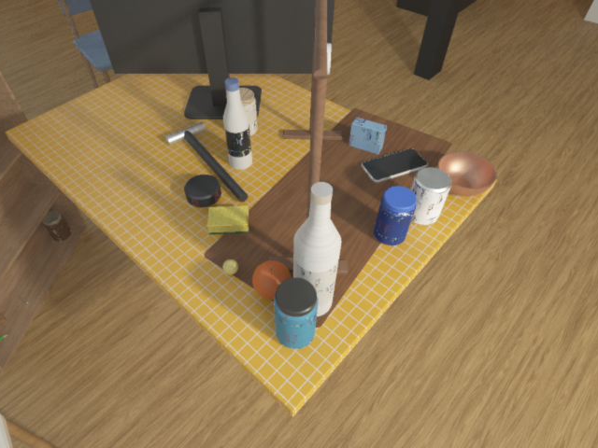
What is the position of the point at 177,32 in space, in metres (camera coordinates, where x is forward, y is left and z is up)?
(1.080, 0.321, 0.508)

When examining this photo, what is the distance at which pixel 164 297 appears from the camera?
1.70 meters

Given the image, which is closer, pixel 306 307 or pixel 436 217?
pixel 306 307

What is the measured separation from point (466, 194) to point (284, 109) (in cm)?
56.3

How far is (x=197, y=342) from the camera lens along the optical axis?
62.19 inches

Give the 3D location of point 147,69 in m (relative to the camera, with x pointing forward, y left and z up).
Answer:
(1.160, 0.434, 0.442)

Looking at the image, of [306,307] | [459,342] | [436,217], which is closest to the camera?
[306,307]

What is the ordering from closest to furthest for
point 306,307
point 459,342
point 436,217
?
point 306,307
point 436,217
point 459,342

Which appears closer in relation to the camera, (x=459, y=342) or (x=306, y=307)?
(x=306, y=307)

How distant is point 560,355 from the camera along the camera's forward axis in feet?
5.24

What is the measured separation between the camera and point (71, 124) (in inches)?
46.19

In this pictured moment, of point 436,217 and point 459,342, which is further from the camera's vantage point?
point 459,342

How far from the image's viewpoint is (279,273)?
2.543 ft

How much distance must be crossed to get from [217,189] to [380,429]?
0.99 meters

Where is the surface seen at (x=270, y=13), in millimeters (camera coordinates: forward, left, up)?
(1046, 73, 530)

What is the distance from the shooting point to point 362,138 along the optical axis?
1088mm

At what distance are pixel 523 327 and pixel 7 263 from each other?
1.95 m

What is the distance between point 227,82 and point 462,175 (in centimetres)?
60.0

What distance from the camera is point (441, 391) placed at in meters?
1.49

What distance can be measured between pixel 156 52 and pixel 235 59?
22.0cm

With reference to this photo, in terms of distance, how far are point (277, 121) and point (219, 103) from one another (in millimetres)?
185

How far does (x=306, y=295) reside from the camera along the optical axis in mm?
669

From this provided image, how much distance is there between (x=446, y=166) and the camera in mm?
1038
